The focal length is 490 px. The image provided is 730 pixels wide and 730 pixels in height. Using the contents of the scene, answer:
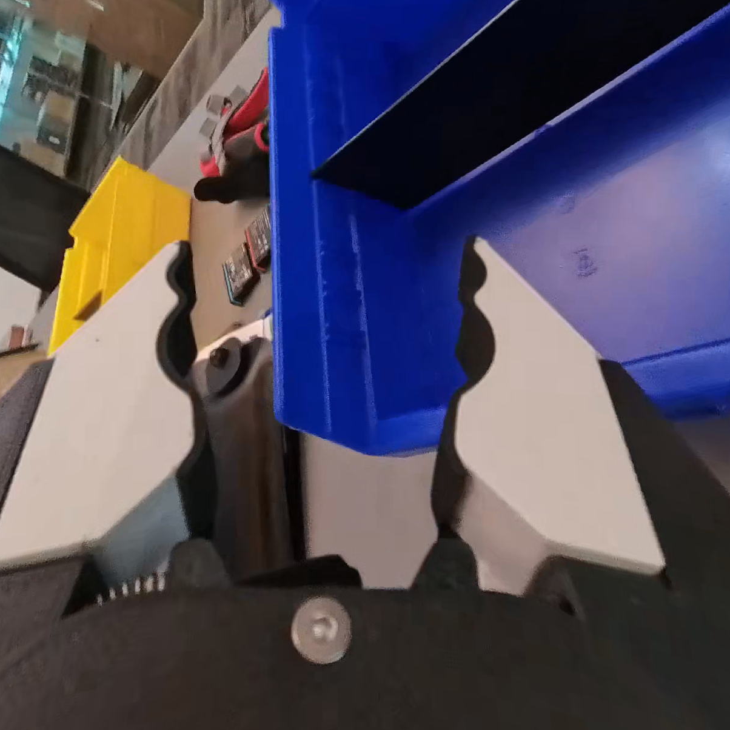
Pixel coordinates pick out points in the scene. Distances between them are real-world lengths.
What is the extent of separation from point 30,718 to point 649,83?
280 mm

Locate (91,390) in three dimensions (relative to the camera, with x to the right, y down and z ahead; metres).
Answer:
(-0.047, 0.003, 0.080)

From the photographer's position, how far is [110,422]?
7.6cm

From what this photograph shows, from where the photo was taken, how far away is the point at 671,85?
0.208 metres

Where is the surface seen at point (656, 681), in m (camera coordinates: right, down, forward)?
(0.029, 0.030, 0.057)

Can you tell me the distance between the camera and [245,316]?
0.477 m

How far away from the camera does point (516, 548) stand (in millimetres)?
70

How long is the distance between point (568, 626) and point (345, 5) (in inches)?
14.01

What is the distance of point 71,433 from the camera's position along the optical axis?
74 millimetres

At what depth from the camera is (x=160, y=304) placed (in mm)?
99

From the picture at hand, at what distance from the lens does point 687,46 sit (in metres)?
0.204

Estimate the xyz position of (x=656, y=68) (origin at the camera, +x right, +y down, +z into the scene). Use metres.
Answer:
(0.130, -0.136, 0.212)

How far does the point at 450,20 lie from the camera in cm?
30.2

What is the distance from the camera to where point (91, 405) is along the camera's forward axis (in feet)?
0.255
